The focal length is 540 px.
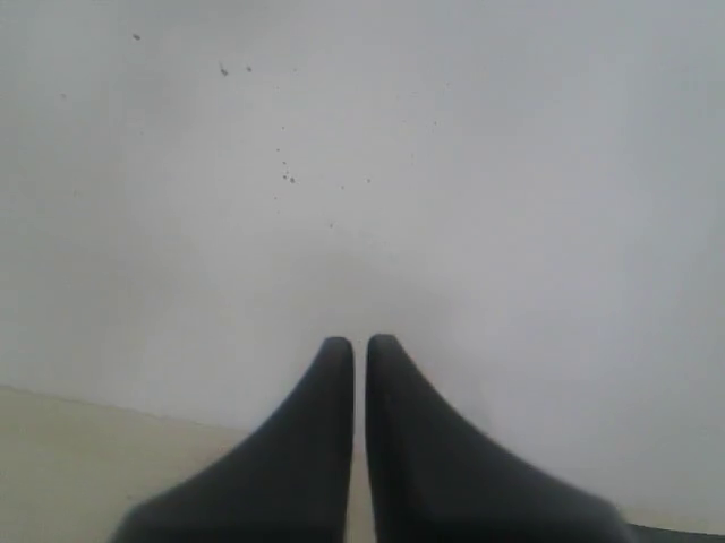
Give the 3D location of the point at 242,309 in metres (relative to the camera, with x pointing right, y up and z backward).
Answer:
(-0.134, -0.075, -0.655)

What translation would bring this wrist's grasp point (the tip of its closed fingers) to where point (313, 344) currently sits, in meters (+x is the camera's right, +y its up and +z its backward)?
(-0.052, -0.095, -0.569)

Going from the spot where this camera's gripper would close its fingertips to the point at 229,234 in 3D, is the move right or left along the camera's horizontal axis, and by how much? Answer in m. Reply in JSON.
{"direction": "left", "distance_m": 0.144}

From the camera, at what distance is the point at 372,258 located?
2.255ft

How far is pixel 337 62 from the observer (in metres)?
0.62

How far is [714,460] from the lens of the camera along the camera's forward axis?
2.939ft

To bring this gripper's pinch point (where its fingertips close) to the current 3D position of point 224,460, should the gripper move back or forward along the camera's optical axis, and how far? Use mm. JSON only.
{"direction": "back", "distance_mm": 56}

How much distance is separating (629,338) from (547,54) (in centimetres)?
42.5

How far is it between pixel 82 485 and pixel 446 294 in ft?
1.50

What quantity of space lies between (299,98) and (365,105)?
7.8cm

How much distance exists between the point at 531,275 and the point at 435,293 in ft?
0.46

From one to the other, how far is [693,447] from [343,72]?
800mm

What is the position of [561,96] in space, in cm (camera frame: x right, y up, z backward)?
(26.0, 19.0, -69.2)

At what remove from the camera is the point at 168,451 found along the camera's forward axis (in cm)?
58.1

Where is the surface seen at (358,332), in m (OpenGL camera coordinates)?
(0.005, -0.110, -0.705)

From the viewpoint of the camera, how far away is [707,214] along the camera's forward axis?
30.92 inches

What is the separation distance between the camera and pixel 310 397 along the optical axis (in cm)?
8.7

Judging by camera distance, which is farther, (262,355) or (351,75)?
(262,355)

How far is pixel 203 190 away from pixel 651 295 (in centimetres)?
64.1

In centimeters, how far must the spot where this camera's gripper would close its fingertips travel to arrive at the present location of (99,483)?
47.6

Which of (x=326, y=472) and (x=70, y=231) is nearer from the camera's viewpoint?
(x=326, y=472)

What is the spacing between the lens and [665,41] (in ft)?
2.30

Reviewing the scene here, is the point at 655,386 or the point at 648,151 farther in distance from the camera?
the point at 655,386

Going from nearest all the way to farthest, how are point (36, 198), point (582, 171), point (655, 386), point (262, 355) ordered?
point (36, 198) → point (262, 355) → point (582, 171) → point (655, 386)

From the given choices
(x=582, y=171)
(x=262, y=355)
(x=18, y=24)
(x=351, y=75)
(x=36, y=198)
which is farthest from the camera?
(x=582, y=171)

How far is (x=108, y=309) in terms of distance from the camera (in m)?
0.61

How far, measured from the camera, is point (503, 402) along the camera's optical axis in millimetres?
780
